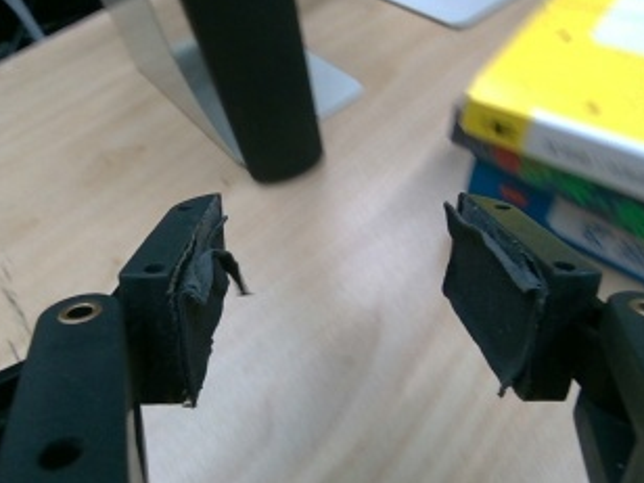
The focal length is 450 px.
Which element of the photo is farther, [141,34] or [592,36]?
[141,34]

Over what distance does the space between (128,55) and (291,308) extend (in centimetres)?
24.0

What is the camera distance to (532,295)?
0.076 meters

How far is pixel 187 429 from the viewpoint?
0.500 ft

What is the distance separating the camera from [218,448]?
147 millimetres

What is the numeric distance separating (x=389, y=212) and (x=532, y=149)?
0.229ft

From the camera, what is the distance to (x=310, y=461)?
0.142 meters

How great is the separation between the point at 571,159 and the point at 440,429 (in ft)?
0.296

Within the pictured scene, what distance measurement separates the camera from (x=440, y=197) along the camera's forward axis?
198mm

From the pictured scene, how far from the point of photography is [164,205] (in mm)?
217

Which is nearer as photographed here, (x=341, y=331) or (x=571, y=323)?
(x=571, y=323)

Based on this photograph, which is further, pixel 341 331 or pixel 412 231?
pixel 412 231

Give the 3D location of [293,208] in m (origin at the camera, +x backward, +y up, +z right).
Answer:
(-0.205, 0.015, -0.013)

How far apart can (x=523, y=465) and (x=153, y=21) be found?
0.735 ft

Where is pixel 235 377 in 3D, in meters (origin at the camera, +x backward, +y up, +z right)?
(-0.161, -0.049, -0.031)

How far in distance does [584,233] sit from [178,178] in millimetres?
180

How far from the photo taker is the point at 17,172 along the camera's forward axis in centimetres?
24.8

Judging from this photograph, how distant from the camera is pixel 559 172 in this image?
0.143 metres

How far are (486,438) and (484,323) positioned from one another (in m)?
0.068

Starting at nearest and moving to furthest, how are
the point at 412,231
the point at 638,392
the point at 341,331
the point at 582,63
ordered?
the point at 638,392, the point at 582,63, the point at 341,331, the point at 412,231

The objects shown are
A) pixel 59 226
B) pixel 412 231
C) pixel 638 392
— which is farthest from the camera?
pixel 59 226

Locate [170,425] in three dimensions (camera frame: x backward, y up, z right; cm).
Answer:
(-15.4, -6.3, -5.2)

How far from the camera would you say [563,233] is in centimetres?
17.1
